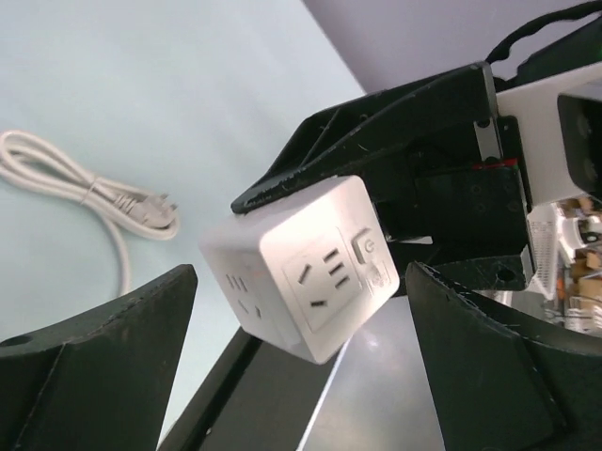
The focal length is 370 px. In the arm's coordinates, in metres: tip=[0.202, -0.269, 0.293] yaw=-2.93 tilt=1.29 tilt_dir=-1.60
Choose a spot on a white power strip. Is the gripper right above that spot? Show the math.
White power strip: at (304, 270)
Spot straight below the gripper: (299, 271)
Offset right in the image ≈ -0.007 m
Offset up in the image ≈ -0.001 m
Image right, in the arm's axes = (cos(yaw), sin(yaw)) = (cos(-2.93), sin(-2.93)) = (-0.978, -0.210)
Image up, in the arm's axes = (-sin(yaw), cos(yaw)) = (0.210, -0.978)
Move = offset right × image right + offset up × image up = -0.007 × (-0.978, -0.210) + (-0.001) × (0.210, -0.978) = (0.007, 0.002) m
Goal = tip + move = (0.202, -0.269) + (0.007, 0.002) = (0.209, -0.267) m
Length of the move = √(0.007² + 0.002²) = 0.007 m
Lined up (within 0.02 m)? 0.007 < 0.02, so yes
